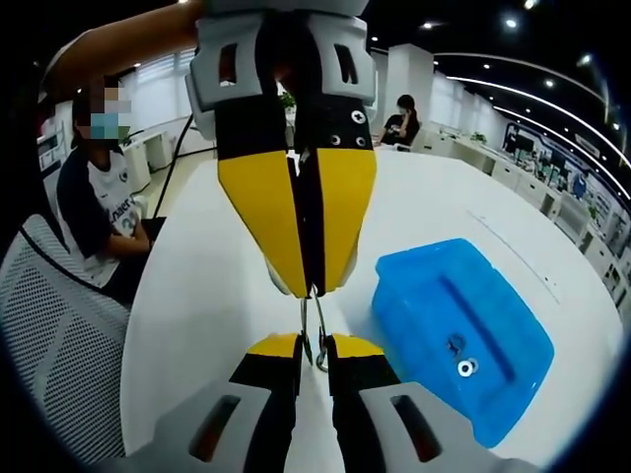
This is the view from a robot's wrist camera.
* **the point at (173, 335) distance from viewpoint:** 138mm.
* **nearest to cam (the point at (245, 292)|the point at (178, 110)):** The point at (245, 292).
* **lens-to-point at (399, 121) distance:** 1982mm.
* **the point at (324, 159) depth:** 61mm.
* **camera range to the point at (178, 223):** 277mm.
